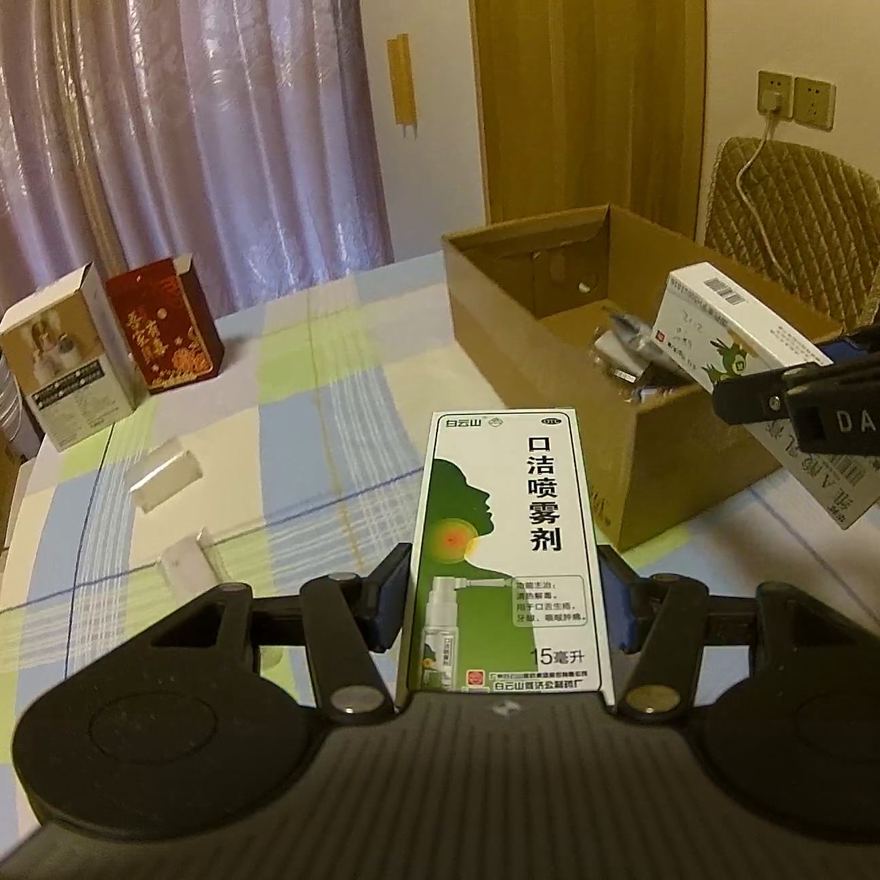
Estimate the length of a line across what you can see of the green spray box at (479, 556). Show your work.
Real size ~ 5.2 cm
Edges: (411, 557), (596, 556)
Apparent size = sqrt((596 - 411)**2 + (557 - 556)**2) = 185 px
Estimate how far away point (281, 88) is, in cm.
109.7
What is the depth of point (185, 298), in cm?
47.7
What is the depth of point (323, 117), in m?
1.205
